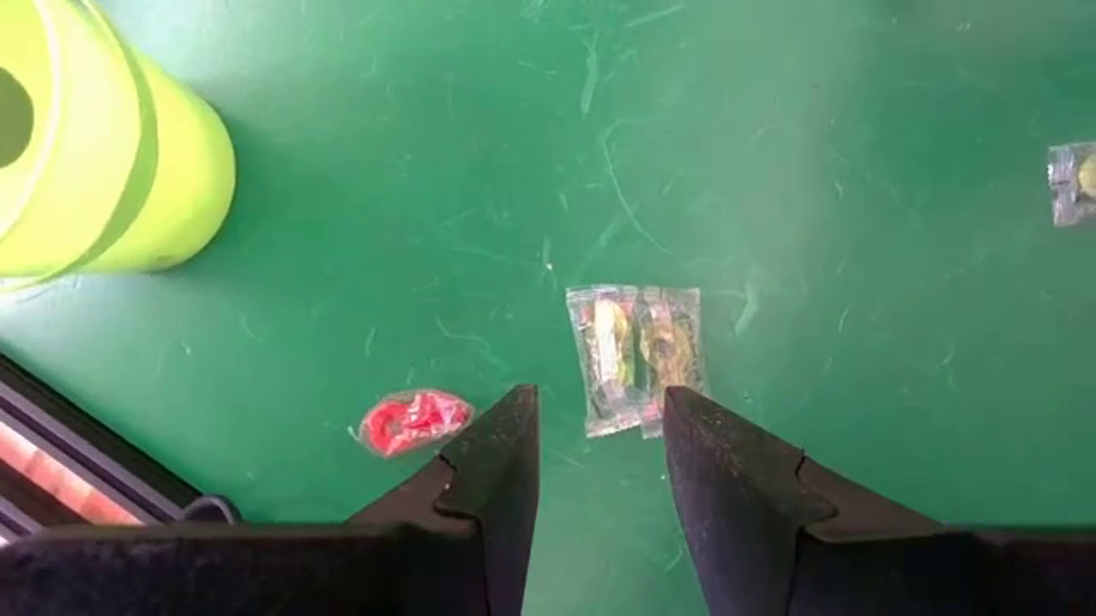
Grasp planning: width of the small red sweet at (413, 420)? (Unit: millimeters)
The small red sweet at (413, 420) has a width of 27mm.
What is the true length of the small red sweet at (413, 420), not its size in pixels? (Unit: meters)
The longest visible dimension of the small red sweet at (413, 420) is 0.057m.
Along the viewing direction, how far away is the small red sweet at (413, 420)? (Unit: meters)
In this image, the depth of the small red sweet at (413, 420) is roughly 0.286m.
